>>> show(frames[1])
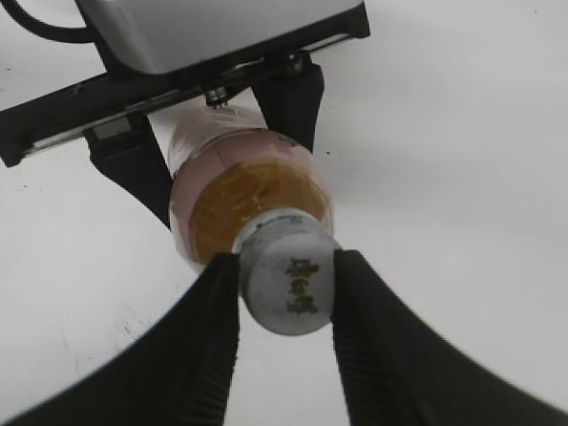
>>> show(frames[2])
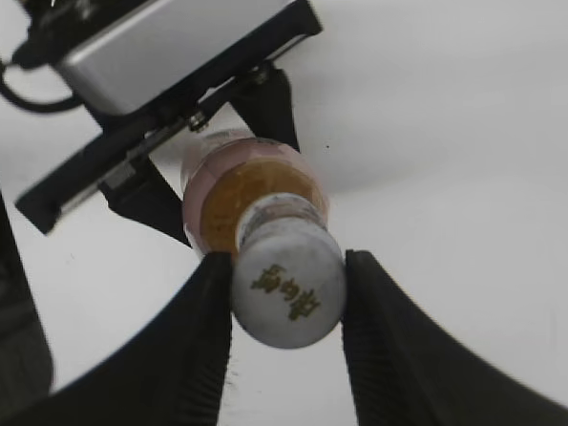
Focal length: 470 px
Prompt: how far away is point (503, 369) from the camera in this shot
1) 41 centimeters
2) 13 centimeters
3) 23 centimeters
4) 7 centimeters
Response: 1

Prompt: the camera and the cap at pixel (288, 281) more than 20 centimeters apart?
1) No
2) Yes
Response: 1

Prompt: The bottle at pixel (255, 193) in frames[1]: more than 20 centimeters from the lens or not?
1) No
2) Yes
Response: 1

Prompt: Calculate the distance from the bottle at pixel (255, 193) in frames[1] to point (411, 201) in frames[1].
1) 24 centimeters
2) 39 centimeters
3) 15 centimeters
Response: 1

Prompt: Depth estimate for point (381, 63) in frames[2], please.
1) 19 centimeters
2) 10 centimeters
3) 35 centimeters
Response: 3

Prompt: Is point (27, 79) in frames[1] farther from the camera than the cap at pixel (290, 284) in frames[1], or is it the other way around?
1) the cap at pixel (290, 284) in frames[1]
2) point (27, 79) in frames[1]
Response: 2

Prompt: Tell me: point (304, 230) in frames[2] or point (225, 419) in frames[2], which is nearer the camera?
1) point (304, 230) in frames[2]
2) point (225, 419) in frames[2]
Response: 1

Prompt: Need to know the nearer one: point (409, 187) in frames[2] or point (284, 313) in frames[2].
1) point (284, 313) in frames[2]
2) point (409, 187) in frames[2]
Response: 1

